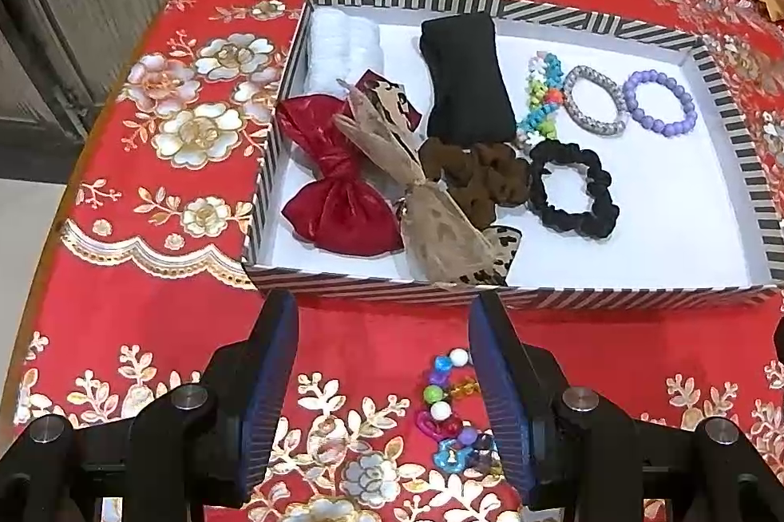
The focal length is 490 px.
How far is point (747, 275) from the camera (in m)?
0.27
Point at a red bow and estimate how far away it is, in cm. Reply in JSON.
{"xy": [332, 187], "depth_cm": 27.1}
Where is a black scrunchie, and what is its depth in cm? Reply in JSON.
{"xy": [572, 187], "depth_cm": 30.0}
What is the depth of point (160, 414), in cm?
7.2
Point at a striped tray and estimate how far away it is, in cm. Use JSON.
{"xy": [516, 295], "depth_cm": 23.3}
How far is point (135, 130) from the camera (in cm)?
30.9
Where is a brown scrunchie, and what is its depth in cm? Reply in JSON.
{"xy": [472, 179], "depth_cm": 27.9}
